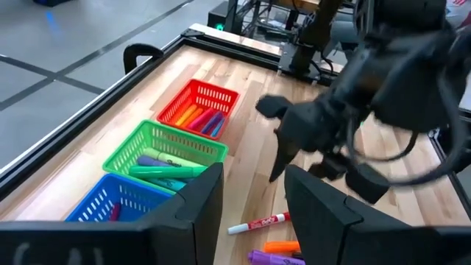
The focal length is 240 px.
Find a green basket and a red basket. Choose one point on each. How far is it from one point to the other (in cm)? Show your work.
Green basket: pixel (169, 140), depth: about 40.6 cm
Red basket: pixel (202, 94), depth: about 51.9 cm
Gap across the image: about 10.4 cm
Depth gap = 51.9 - 40.6 = 11.3 cm
Straight-line distance = sqrt(gap across the image^2 + depth gap^2) = sqrt(10.4^2 + 11.3^2) = 15.4 cm
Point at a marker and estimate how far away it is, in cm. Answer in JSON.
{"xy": [282, 217], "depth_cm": 36.8}
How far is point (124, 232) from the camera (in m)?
0.034
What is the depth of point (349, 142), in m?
0.257
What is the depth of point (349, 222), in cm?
5.9
